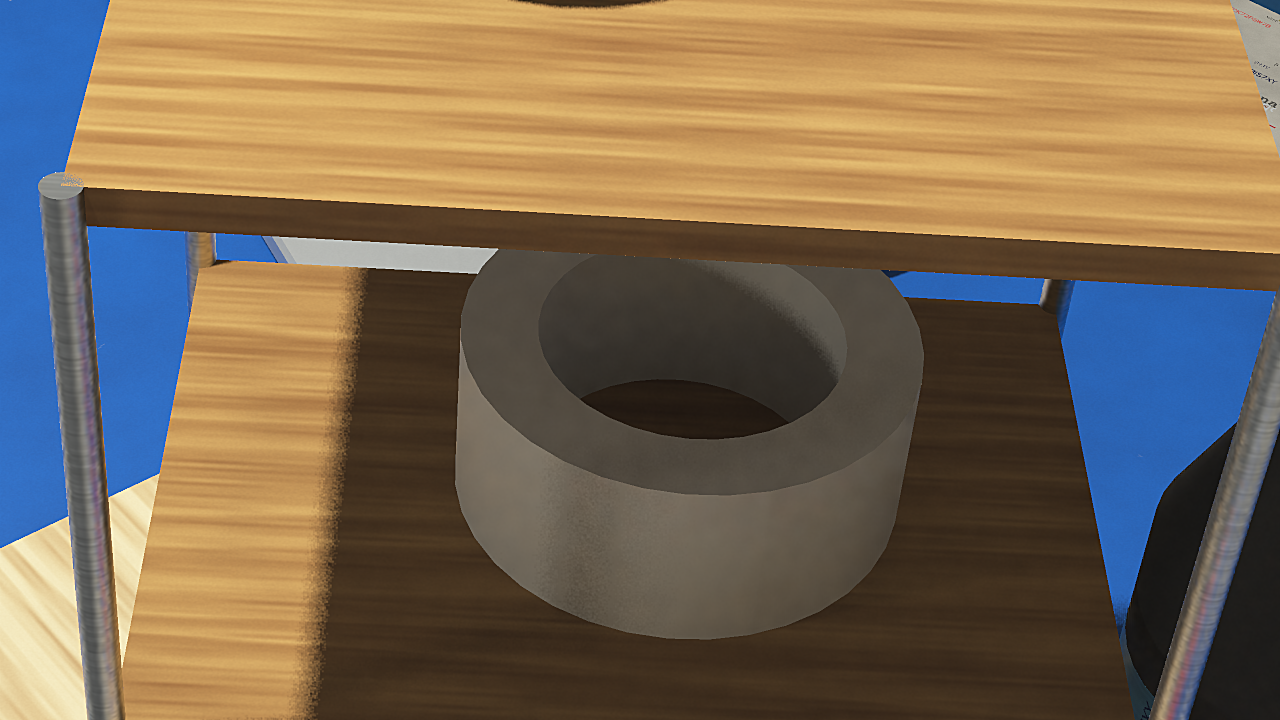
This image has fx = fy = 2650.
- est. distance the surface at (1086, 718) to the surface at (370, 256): 43.1 centimeters.
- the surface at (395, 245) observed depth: 99.1 centimeters.
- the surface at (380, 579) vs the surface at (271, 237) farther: The surface at (271, 237).
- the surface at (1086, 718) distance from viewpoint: 62.7 centimeters.
